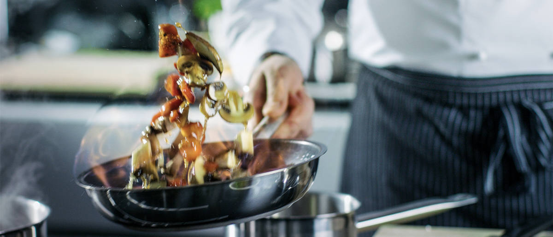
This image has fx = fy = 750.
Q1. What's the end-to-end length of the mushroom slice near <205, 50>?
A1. 63 mm

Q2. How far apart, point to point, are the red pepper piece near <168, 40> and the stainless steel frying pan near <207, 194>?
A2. 198 mm

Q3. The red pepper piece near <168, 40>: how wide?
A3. 26 mm

